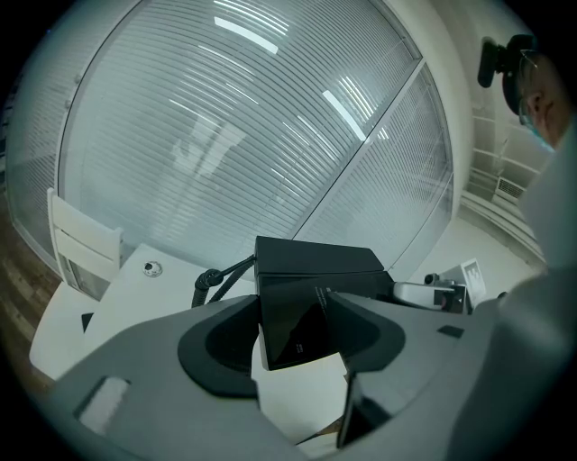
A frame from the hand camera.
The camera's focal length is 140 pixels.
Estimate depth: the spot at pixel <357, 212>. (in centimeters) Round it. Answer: ~64 cm
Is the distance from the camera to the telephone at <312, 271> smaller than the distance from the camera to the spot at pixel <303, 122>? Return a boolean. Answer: true
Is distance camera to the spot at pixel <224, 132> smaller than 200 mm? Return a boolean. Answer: false
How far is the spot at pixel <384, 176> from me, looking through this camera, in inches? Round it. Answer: ~23 in
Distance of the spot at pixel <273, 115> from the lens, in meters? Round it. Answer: ~0.35 m
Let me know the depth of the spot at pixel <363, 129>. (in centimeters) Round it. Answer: ~44 cm
